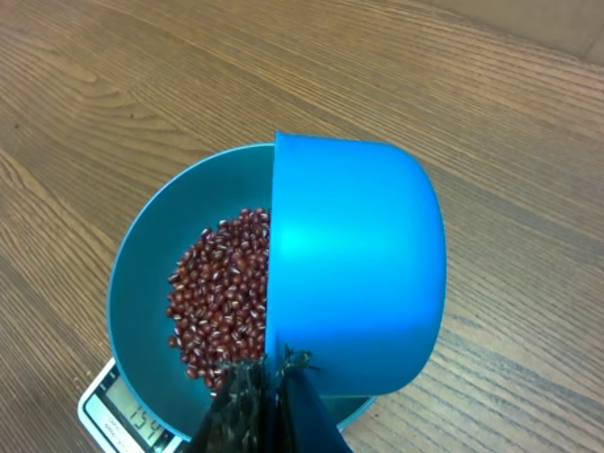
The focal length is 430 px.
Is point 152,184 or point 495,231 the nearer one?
point 495,231

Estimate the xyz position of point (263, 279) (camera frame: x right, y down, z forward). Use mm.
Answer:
(-25, 33, 269)

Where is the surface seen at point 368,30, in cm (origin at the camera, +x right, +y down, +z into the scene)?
(6.5, -19.4, 42.6)

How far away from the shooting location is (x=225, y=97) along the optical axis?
41.3 cm

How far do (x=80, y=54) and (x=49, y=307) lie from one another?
0.296m

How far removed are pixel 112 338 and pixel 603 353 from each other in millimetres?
300

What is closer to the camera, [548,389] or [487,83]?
[548,389]

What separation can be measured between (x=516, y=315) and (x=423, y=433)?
10.2cm

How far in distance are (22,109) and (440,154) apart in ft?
1.417

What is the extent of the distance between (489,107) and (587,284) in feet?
0.531

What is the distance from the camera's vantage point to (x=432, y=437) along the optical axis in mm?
273

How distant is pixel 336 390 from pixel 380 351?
1.6cm

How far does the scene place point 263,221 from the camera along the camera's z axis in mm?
289

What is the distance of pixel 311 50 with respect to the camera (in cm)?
42.5

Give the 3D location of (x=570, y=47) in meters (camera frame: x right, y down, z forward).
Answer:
(0.231, -0.154, 0.378)

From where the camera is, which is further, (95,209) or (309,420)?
(95,209)

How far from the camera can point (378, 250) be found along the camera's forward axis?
3.91 inches

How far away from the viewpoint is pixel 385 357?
10.3 cm

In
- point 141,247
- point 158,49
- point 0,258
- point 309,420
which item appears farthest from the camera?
point 158,49

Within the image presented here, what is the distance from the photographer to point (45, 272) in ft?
1.171

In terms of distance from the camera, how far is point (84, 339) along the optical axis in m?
0.328

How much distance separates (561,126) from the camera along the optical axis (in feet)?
1.159

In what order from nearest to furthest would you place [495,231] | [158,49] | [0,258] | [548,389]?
[548,389]
[495,231]
[0,258]
[158,49]
